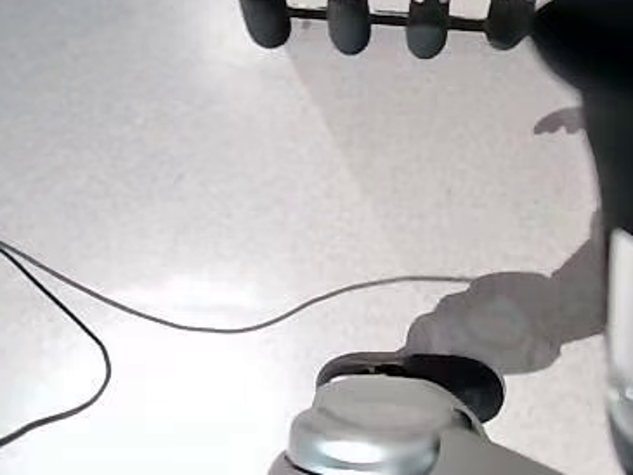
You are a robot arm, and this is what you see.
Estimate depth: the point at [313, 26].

27.2 inches

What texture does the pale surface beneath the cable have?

Faintly speckled

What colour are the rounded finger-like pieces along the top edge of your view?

Dark grey

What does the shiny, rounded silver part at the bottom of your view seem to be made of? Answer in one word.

Metal

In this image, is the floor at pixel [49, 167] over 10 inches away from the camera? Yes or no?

yes

